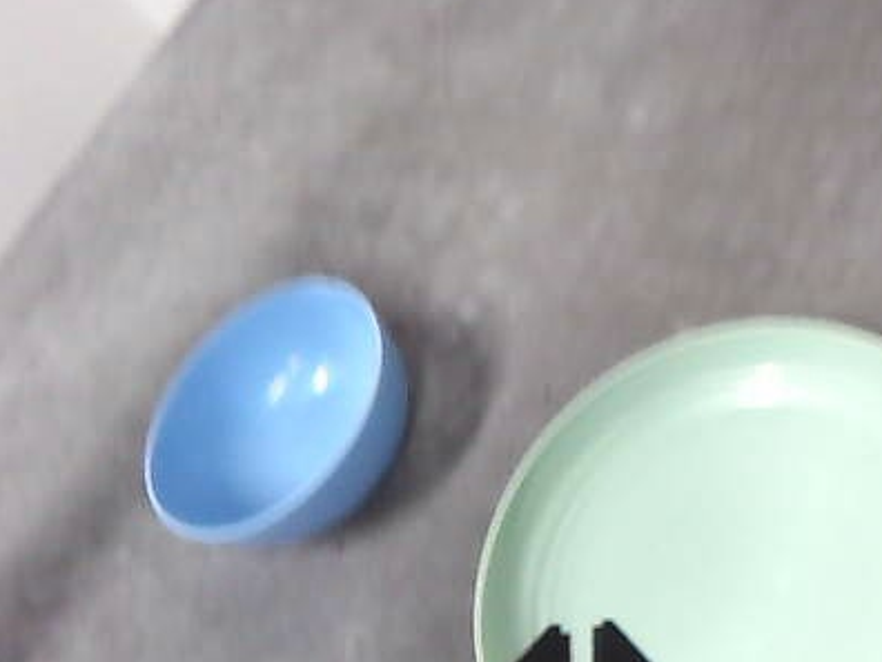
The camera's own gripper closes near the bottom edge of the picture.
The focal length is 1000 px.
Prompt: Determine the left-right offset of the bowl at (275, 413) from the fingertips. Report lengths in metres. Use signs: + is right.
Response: -0.157

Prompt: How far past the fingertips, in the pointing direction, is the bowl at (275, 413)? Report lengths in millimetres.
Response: 383

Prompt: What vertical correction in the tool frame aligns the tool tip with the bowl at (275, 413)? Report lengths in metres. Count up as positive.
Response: -0.115

